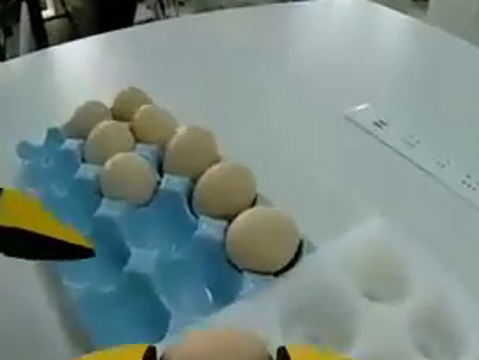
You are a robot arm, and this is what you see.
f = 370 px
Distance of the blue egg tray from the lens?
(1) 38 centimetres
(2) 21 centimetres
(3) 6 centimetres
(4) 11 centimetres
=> 2
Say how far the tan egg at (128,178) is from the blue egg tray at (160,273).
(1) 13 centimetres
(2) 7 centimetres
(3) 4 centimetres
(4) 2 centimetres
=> 2
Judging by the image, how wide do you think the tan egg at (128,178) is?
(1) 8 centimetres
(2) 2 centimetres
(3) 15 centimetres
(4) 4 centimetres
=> 4
